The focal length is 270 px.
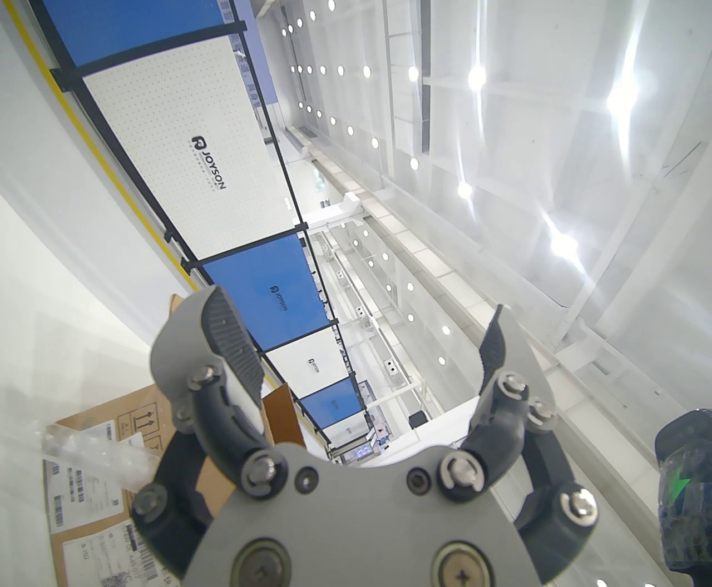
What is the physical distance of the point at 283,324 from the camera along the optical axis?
337.4 centimetres

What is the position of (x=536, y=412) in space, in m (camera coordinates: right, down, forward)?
(0.052, 0.035, 0.077)

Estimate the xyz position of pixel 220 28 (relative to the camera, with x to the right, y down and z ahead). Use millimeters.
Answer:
(-928, -1729, 1594)

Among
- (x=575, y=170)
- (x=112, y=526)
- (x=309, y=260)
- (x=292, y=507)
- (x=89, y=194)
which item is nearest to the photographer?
(x=292, y=507)

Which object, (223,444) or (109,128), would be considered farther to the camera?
(109,128)

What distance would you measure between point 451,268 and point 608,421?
4.12 metres

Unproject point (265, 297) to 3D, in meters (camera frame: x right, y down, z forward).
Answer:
(-1.101, 0.036, 3.004)

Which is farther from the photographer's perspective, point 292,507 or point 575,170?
point 575,170

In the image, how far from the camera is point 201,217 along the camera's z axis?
7.415ft

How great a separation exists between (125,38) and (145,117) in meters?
0.46

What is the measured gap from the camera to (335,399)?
4579mm

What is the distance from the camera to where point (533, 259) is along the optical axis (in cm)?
483.8

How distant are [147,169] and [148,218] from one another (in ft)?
1.24

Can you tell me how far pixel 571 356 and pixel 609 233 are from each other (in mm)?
2191

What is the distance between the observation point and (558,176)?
12.957 ft

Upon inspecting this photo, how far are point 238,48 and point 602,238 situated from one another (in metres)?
4.94

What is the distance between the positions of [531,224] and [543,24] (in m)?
2.85

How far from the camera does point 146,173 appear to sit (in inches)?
75.67

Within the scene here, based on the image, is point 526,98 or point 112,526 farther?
point 526,98

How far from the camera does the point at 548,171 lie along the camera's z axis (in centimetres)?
404.9

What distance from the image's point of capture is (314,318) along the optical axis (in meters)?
3.50

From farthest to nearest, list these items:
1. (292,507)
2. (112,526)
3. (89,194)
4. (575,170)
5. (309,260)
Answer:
(575,170), (309,260), (89,194), (112,526), (292,507)

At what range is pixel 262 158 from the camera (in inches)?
85.44
